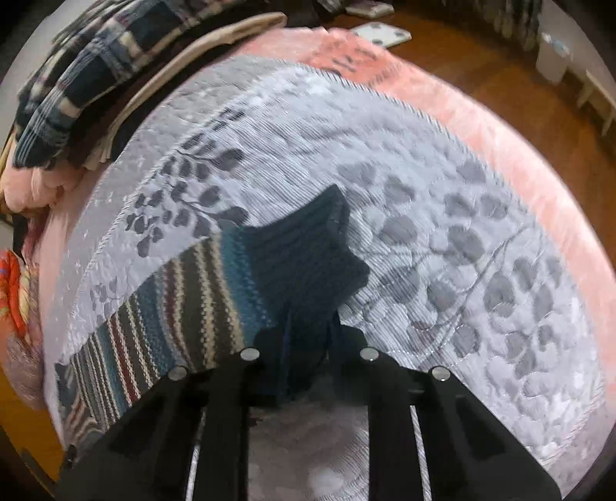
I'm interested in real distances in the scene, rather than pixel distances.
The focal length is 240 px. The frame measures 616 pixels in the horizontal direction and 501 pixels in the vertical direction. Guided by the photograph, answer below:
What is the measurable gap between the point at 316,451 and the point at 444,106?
27.4cm

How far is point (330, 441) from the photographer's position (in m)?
0.106

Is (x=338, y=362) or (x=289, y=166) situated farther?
(x=289, y=166)

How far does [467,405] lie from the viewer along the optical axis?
0.051 m

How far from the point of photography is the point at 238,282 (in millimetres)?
141

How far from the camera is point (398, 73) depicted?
179 millimetres

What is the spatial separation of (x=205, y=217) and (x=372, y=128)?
0.144 metres

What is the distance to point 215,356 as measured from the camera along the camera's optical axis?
13.0 cm

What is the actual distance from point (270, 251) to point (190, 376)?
8.9cm

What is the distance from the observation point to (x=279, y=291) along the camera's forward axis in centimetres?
13.1

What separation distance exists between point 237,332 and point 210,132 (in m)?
0.191

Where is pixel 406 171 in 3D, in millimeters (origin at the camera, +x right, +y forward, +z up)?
(63, 136, 53)

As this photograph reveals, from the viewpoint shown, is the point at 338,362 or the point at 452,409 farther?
the point at 338,362

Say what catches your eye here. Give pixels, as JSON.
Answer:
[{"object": "wooden floor", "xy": [500, 77]}]

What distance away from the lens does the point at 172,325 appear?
0.145 metres

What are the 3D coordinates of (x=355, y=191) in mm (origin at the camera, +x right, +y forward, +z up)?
(29, 143, 39)

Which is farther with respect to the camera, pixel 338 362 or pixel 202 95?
pixel 202 95

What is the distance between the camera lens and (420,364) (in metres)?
0.105
